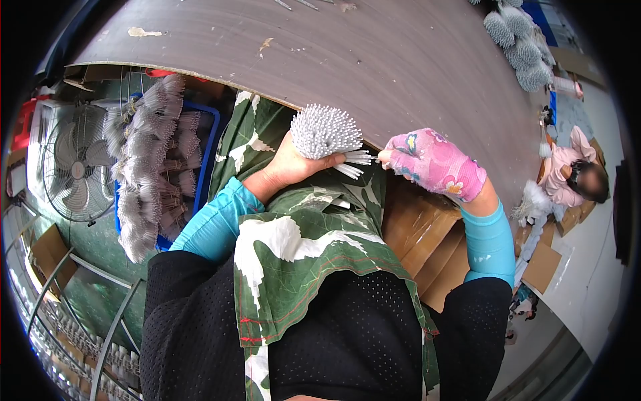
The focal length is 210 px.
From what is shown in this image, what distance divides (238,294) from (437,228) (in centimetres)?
46.5

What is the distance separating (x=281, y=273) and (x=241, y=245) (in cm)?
4.8

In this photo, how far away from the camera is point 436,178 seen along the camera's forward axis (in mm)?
192

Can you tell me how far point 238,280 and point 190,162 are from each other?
0.63 metres

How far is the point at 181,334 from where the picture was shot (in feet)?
0.41

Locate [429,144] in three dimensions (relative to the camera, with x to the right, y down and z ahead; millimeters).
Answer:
(121, -73, 188)

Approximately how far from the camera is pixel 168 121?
16.35 inches

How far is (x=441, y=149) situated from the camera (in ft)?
0.60

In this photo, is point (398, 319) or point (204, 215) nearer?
point (398, 319)

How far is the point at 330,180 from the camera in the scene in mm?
370

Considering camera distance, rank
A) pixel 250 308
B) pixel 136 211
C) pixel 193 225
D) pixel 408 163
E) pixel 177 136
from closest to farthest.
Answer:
1. pixel 250 308
2. pixel 408 163
3. pixel 193 225
4. pixel 136 211
5. pixel 177 136

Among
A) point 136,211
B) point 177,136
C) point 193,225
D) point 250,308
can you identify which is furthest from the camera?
point 177,136

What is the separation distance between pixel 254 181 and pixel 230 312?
19.2cm

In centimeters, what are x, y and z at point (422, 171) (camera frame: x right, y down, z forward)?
(11.6, -4.5, 20.0)

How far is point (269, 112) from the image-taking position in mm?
323

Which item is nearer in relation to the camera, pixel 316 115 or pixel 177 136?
pixel 316 115

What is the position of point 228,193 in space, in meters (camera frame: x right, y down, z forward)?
(-0.127, -0.027, 0.275)

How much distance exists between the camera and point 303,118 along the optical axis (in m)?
0.23

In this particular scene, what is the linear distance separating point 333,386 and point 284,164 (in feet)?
0.88

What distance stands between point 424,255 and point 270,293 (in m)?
0.41

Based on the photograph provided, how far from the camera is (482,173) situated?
16.8cm

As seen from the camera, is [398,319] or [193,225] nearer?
[398,319]

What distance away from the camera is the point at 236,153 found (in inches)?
12.67
